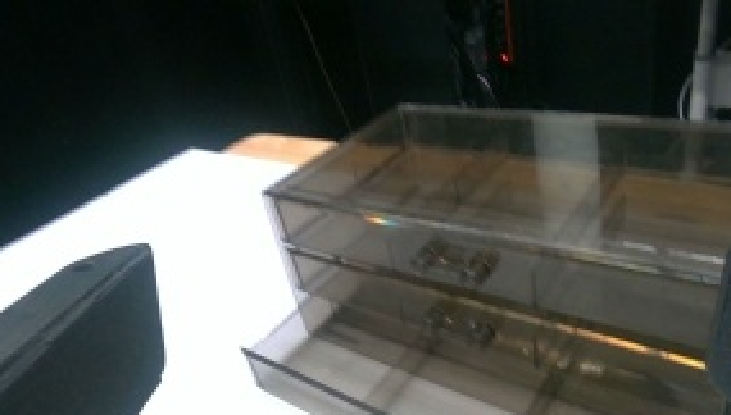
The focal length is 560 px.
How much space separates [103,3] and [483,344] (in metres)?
1.089

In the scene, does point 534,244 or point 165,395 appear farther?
point 165,395

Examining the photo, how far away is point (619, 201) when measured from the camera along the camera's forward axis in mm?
297

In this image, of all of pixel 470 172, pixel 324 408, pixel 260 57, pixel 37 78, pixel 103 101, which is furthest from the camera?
pixel 260 57

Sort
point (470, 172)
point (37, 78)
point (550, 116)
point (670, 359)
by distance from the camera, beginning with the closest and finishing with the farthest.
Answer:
point (670, 359) < point (550, 116) < point (470, 172) < point (37, 78)

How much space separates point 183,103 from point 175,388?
102.7 cm

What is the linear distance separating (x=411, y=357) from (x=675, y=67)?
182.9 cm

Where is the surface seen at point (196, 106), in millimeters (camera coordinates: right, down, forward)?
(-385, -230, 1278)

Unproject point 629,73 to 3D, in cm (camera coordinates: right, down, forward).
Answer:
(86.9, -44.3, 183.3)

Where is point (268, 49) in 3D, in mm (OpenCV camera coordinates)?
(-231, -373, 1336)

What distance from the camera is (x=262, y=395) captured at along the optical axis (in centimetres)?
30.8

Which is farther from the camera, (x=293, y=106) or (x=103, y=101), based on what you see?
(x=293, y=106)

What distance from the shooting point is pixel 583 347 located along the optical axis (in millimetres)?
219

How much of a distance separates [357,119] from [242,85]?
0.381 m

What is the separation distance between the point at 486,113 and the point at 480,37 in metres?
1.869

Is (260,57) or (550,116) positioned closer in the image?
(550,116)

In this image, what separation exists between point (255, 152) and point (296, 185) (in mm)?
402

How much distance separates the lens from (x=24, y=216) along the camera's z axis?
1034 millimetres

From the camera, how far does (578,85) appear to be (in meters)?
2.031

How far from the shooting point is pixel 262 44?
4.375 ft

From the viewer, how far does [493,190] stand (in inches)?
13.46

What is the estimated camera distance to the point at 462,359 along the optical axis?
293 millimetres

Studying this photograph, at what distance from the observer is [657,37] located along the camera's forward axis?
5.563 ft
